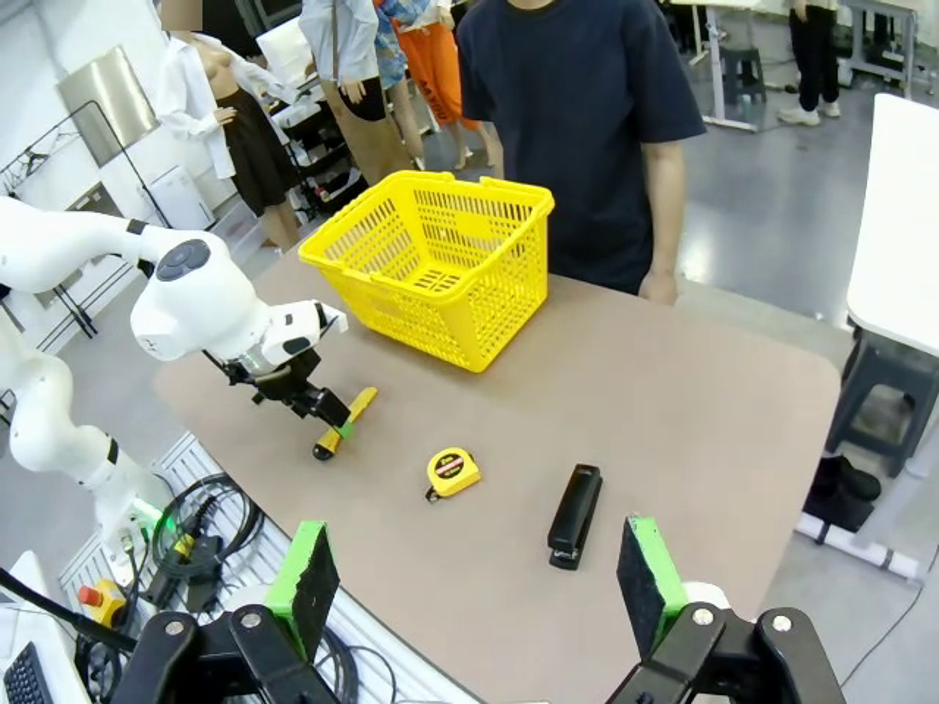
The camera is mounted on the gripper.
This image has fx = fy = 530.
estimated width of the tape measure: 2.3 in
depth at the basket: 39.0 in
